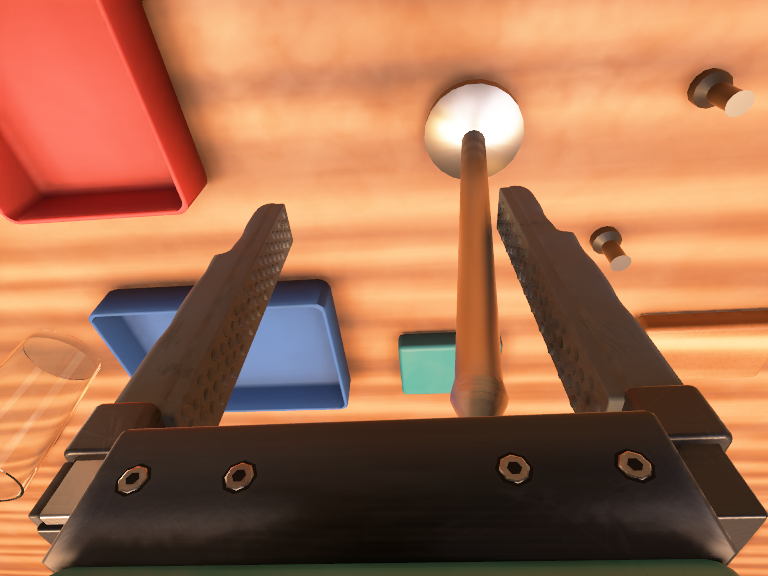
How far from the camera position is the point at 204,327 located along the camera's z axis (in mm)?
103

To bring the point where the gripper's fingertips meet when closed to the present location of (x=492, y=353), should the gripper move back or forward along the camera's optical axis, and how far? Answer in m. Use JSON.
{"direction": "back", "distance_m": 0.059}

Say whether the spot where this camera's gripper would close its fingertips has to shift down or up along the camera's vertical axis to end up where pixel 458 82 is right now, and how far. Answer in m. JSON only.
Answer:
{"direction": "up", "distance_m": 0.078}

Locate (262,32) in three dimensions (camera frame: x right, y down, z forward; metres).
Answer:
(-0.060, -0.125, 0.210)

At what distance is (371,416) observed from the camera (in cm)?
41.7

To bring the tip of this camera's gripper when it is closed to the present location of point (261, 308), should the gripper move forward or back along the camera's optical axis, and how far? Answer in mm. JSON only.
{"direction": "back", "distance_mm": 35}

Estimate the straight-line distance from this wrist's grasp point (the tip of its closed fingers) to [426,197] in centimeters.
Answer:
10.5

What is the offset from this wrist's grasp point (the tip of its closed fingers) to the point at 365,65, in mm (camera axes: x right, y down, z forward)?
(-12, -85, 52)

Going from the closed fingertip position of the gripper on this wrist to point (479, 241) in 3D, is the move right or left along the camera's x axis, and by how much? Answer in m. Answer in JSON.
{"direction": "right", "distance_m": 0.029}

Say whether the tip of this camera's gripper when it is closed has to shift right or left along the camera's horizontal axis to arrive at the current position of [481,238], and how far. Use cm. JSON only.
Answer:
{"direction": "right", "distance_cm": 3.0}

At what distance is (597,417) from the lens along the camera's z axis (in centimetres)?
6.1

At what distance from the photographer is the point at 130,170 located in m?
0.255

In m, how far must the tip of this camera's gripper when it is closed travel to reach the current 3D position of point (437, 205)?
0.109

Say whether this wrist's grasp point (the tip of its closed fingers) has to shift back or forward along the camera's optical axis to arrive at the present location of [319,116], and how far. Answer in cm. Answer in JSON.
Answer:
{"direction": "forward", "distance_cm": 6.9}

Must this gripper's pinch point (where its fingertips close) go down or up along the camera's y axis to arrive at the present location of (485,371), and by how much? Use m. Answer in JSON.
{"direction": "down", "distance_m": 0.048}

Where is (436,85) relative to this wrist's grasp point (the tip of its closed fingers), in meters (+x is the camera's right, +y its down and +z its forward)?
(0.024, -0.077, 0.057)

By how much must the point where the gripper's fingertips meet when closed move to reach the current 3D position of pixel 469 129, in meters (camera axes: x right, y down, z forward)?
(0.041, -0.053, 0.052)

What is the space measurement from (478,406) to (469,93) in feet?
0.562
